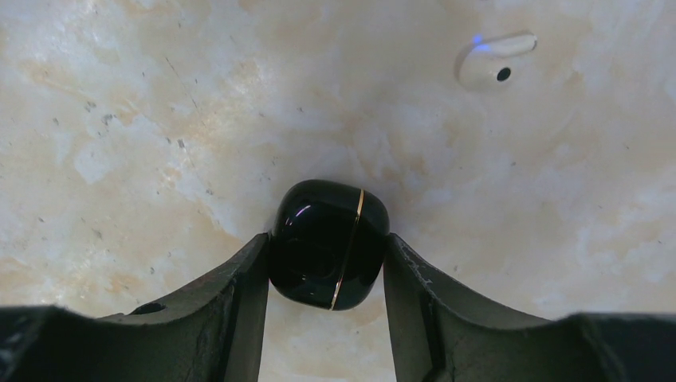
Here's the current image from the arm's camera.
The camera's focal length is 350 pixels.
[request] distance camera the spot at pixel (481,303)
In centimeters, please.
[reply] 7.7
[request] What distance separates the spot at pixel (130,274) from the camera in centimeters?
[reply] 15.3
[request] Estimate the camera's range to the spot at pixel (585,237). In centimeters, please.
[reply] 16.2
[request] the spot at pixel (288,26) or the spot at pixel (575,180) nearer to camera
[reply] spot at pixel (288,26)
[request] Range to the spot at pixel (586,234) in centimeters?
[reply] 16.1
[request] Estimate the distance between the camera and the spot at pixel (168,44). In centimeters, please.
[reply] 12.4
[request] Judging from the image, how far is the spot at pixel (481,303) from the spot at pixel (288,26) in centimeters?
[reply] 11.0
